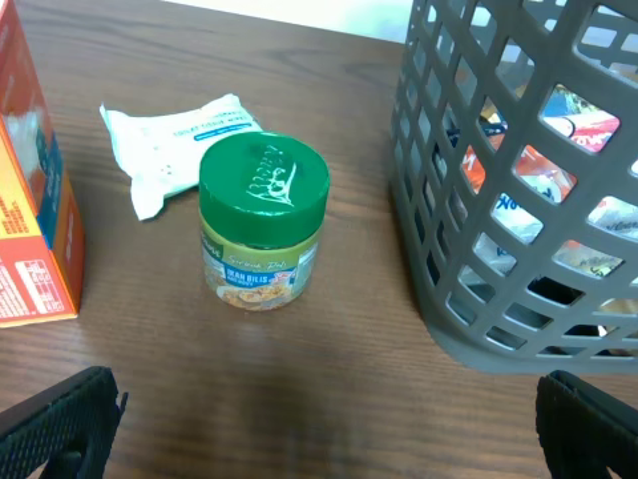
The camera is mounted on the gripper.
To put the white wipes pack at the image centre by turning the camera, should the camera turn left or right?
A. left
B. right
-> A
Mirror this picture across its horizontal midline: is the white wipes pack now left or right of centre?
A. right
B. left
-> B
